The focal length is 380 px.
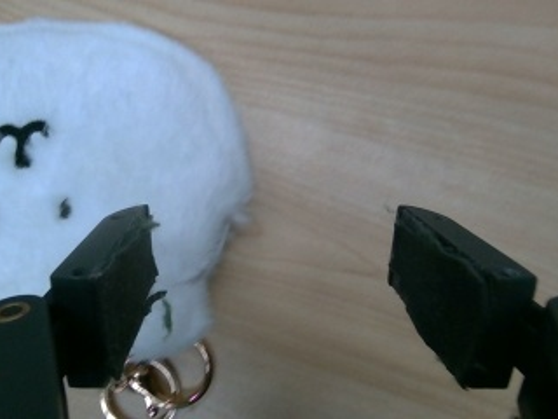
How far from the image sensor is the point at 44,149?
0.138m

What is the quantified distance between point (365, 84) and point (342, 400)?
0.124 meters

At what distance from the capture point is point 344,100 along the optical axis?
15.7 cm

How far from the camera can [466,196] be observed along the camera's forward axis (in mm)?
156

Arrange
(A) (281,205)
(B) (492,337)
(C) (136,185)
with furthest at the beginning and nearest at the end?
(A) (281,205) → (C) (136,185) → (B) (492,337)

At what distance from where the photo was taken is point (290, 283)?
15.0 centimetres

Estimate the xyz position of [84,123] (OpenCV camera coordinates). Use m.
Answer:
(-0.072, -0.032, 0.134)

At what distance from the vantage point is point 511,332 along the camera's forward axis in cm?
7.1

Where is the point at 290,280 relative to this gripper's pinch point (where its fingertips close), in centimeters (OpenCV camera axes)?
(0.7, 2.1, 3.7)

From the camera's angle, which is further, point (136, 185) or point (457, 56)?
point (457, 56)

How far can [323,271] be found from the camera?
0.495 feet

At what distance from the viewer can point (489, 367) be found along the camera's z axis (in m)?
0.073

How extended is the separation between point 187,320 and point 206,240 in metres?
0.033

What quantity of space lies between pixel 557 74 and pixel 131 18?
0.578 feet

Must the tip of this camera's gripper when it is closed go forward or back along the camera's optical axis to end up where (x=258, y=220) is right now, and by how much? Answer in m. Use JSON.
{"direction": "forward", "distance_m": 0.039}

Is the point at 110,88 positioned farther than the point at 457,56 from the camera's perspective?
No

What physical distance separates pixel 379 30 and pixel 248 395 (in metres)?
0.155

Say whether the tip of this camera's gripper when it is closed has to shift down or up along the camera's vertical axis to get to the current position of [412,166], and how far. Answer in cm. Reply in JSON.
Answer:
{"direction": "up", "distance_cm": 2.3}

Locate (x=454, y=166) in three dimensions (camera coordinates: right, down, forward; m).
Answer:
(0.069, -0.017, 0.157)

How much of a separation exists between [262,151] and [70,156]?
0.239 ft

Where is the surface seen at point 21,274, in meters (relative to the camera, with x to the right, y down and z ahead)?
(-0.090, 0.023, 0.124)

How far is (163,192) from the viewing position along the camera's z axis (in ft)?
0.431

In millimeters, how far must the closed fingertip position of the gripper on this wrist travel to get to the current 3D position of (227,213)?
39

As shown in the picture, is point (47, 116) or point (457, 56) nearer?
point (47, 116)

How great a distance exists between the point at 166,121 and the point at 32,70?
61 mm

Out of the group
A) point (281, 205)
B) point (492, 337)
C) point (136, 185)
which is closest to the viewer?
point (492, 337)

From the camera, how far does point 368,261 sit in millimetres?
152
